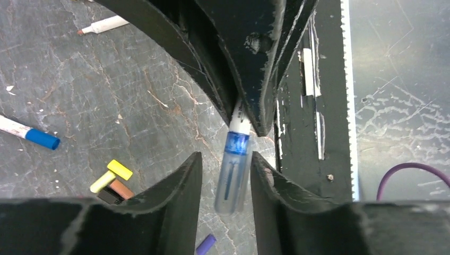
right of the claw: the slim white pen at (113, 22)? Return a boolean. false
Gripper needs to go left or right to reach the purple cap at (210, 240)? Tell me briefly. Left, that's it.
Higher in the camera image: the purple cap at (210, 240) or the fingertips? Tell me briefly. In the camera image, the fingertips appear higher than the purple cap at (210, 240).
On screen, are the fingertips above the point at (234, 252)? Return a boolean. True.
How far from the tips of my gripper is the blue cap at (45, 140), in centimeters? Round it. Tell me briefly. Looks like 25 centimetres.
